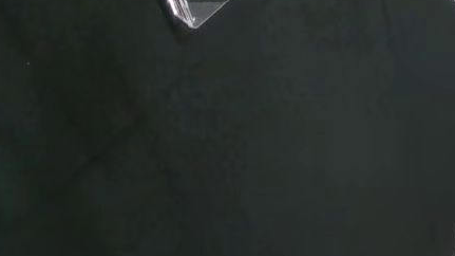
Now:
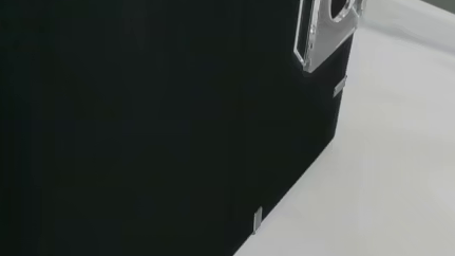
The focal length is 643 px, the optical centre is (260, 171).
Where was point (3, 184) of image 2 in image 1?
[191, 237]
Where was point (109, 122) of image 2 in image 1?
[276, 154]
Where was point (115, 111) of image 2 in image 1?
[280, 142]
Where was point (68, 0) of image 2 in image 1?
[204, 40]
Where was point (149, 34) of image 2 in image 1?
[292, 56]
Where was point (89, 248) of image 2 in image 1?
out of view
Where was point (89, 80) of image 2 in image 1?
[245, 116]
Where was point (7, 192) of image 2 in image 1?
[197, 244]
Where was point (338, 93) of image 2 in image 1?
out of view
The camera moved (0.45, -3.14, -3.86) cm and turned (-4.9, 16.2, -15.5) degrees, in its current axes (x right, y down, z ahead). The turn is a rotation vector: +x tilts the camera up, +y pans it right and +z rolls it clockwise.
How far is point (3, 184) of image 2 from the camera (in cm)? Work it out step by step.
Same point in image 1: (191, 237)
Lens distortion: small
Without the rotation = (191, 237) rotated by (4.9, -16.2, 15.5) degrees = (-10, 137)
Disparity in y = 137 - 184 = -47 px
Pixels from centre = 137 - 171 = -34 px
Depth = (focal length * move down - pixels from centre * move ahead) / disparity = (643 * (-3.14) - (-34) * (-3.86)) / (-47) = (-2019.02 - 131.24) / (-47) = -2150.26 / (-47) = 45.8 cm
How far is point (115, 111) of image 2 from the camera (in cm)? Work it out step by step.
Same point in image 1: (280, 142)
Lens distortion: small
Without the rotation = (280, 142) rotated by (4.9, -16.2, 15.5) degrees = (111, 67)
Disparity in y = 67 - 111 = -44 px
Pixels from centre = 67 - 171 = -104 px
Depth = (focal length * move down - pixels from centre * move ahead) / disparity = (643 * (-3.14) - (-104) * (-3.86)) / (-44) = (-2019.02 - 401.44) / (-44) = -2420.46 / (-44) = 55.0 cm
